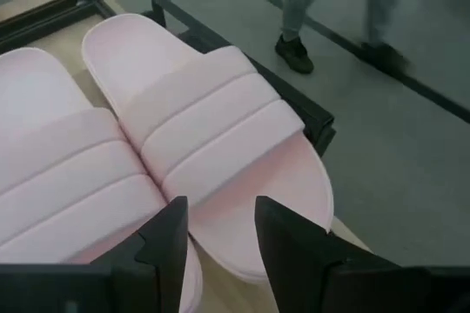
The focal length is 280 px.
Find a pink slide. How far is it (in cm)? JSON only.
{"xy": [212, 127], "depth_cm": 14.9}
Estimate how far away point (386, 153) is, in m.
1.280
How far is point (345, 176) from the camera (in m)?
1.233
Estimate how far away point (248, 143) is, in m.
0.150
